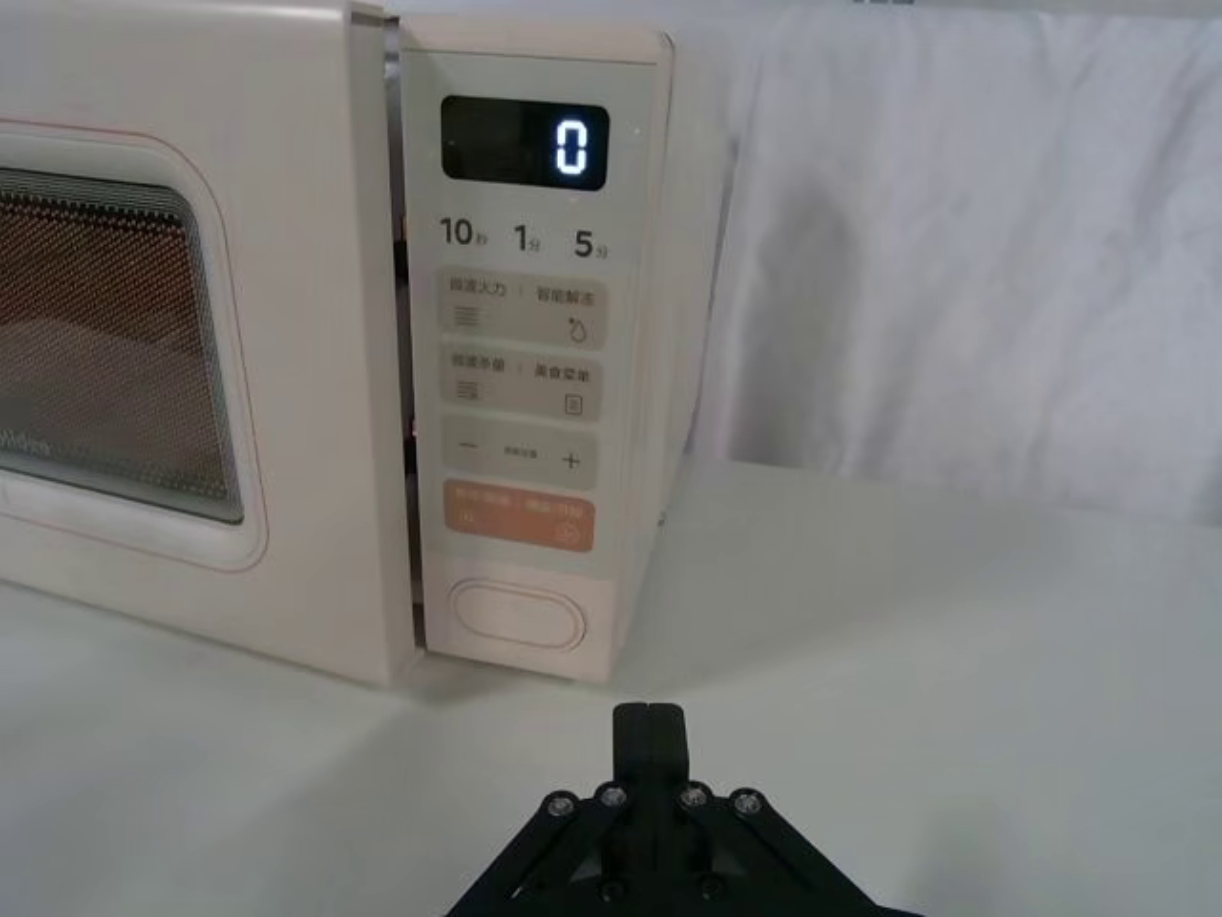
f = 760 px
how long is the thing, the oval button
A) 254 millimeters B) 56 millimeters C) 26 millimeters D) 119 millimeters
B)
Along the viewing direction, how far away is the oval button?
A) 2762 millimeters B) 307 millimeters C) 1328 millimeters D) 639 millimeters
B)
